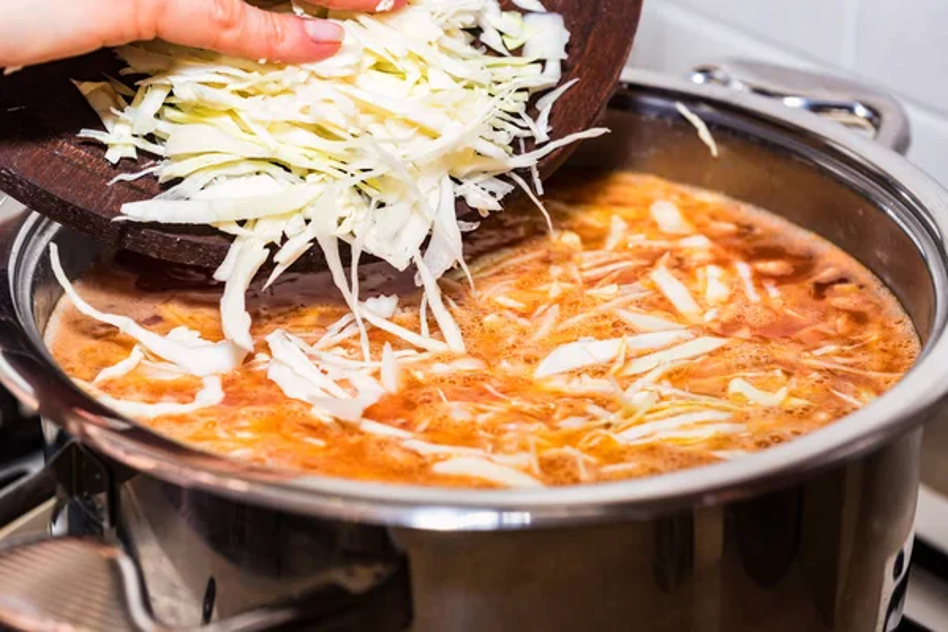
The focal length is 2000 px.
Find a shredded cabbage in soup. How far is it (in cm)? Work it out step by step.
Pixel: (534, 356)
Edge pixels: (73, 375), (907, 324)
Span in pixels = √((907 − 73)² + (375 − 324)²) = 836 px
Actual span ≈ 24.0 cm
Distance = focal length × actual span / span in pixels = 2000 × 24.0 / 836 = 57.4 cm
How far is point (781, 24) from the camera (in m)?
0.785
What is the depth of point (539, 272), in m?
0.630
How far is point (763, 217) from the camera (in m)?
0.668
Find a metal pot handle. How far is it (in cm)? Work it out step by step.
Pixel: (817, 97)
Edge pixels: (694, 68), (909, 125)
Span in pixels = √((909 − 694)² + (125 − 68)²) = 222 px
Actual span ≈ 7.3 cm
Distance = focal length × actual span / span in pixels = 2000 × 7.3 / 222 = 65.8 cm
